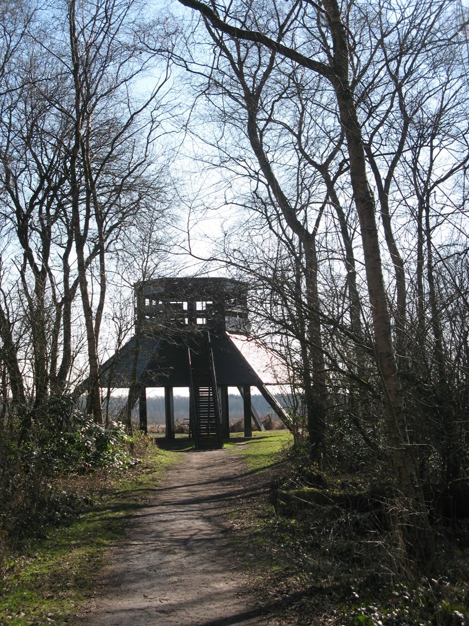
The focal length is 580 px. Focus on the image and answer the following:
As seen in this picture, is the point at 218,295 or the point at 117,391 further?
the point at 117,391

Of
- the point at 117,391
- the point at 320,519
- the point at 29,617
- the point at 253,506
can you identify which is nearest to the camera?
the point at 29,617

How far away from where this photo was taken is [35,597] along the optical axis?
210 inches

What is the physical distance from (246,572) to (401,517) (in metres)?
1.70

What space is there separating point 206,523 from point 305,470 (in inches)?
81.5

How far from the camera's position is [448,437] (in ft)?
20.7

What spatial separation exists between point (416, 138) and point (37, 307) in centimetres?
616

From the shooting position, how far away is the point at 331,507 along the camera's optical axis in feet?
23.6

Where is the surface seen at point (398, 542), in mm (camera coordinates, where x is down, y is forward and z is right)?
(2108, 5281, 1503)

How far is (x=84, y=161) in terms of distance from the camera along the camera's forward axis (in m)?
13.7

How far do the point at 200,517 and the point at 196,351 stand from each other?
55.1ft

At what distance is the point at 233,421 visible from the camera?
3122cm

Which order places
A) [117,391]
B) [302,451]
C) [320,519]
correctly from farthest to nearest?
[117,391] → [302,451] → [320,519]

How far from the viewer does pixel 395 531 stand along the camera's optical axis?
208 inches

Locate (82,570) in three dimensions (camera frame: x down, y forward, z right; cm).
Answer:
(278, 622, -164)

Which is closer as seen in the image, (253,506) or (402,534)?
(402,534)

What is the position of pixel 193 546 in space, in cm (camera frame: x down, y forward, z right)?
(289, 713, -51)

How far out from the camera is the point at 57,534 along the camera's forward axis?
766 cm

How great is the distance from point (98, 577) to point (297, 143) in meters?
7.33

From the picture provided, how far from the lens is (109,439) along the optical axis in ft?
40.7

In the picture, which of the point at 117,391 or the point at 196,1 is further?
the point at 117,391

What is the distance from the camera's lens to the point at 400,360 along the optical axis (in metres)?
6.55

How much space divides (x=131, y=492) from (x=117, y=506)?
4.18 ft
